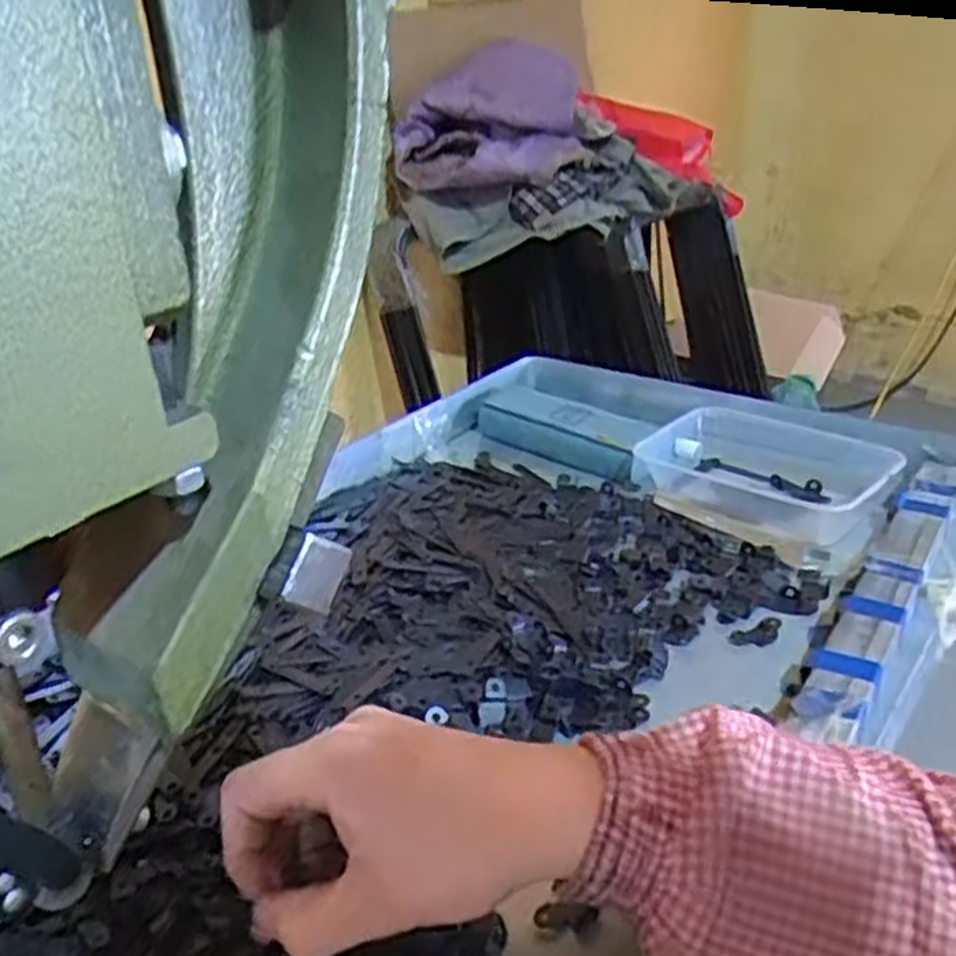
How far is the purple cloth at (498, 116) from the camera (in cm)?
149.1
